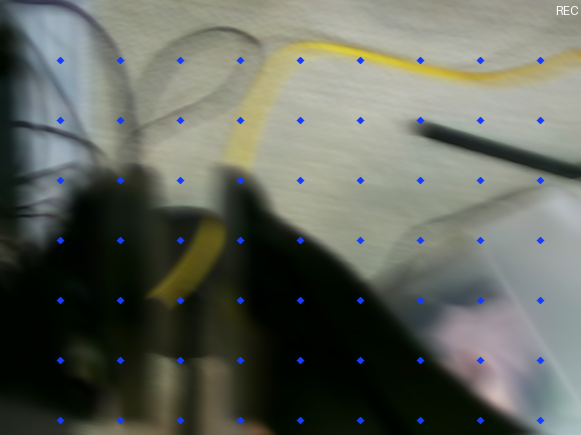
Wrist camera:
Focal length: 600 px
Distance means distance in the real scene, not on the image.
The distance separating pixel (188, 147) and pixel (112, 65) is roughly 12.5cm.
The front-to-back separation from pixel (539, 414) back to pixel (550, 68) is 11.7cm.
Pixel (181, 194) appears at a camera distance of 71.4cm.
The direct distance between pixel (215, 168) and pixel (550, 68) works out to 36.8cm.
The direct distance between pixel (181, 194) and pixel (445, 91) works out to 31.4cm.
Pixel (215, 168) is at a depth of 70.4cm.
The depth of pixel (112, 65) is 63.3cm.
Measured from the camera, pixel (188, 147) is 69.0cm away.
